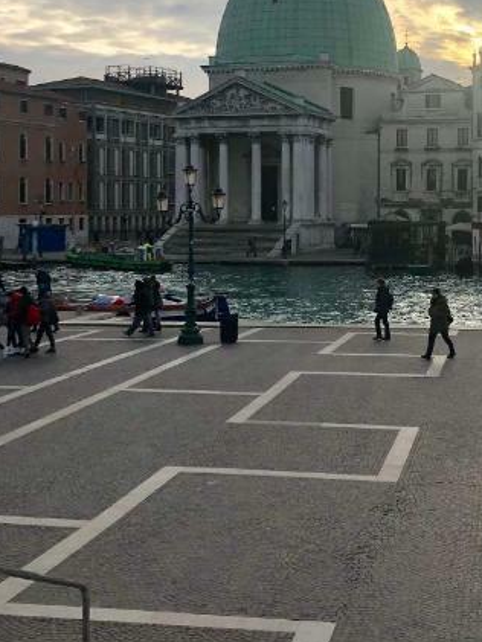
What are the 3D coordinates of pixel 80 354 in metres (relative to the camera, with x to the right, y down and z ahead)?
(-4.01, 0.81, 27.46)

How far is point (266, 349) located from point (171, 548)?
16.1 metres

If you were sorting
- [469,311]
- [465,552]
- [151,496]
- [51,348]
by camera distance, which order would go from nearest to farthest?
[465,552]
[151,496]
[51,348]
[469,311]

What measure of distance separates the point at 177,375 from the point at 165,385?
4.01 feet

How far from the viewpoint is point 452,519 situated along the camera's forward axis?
12690mm

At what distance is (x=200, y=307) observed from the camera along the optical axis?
34.7 metres

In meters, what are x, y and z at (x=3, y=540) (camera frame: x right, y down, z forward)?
(-2.61, 2.41, 12.42)

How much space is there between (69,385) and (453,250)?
59.2 meters

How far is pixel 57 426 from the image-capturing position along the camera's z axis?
1854cm

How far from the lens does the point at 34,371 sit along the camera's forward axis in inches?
975

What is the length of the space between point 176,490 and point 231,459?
1697mm

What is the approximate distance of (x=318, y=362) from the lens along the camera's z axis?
2550 centimetres

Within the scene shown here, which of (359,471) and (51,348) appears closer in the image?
(359,471)

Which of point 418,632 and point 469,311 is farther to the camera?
point 469,311

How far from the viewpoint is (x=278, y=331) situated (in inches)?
1260

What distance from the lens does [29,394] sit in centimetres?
2169

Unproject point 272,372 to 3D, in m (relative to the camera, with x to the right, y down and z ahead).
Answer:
(0.71, 1.14, 23.97)

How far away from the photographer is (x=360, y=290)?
183ft

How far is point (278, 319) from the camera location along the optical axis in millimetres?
40323

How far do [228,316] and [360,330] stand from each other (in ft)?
15.9

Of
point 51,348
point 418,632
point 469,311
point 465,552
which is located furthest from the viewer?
point 469,311

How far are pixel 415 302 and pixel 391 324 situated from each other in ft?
39.7

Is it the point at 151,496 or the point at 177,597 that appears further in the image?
the point at 151,496
